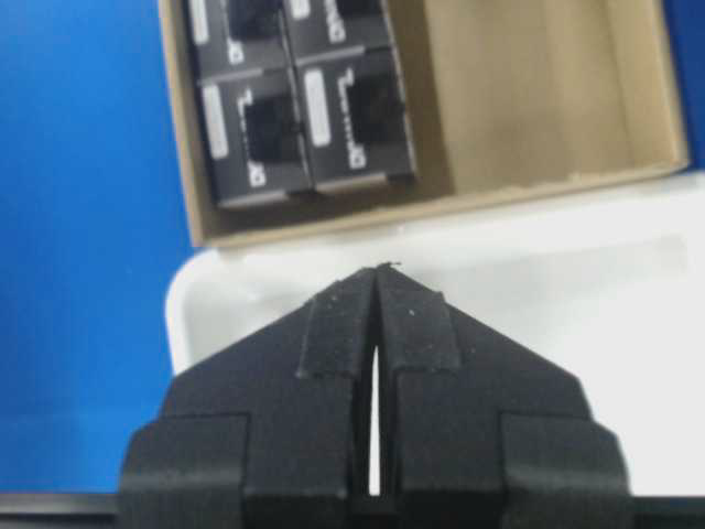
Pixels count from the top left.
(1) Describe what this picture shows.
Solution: A dark two-fingered gripper is over a white surface, near an open cardboard box holding several small dark boxes, with a blue surface around them.
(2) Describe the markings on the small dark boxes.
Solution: White lettering and pale rectangular patches
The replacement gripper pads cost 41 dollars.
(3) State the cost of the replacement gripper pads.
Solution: The replacement gripper pads cost 41 dollars.
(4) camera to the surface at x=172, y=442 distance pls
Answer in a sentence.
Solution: Relative to the camera, the surface at x=172, y=442 sits at a depth of 0.080 meters.
